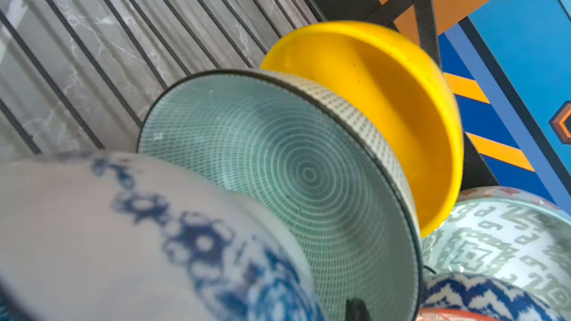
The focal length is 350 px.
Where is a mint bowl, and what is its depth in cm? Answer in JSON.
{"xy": [303, 184], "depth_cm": 16.4}
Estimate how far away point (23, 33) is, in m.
0.156
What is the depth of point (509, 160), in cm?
36.6
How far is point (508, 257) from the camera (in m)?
0.249
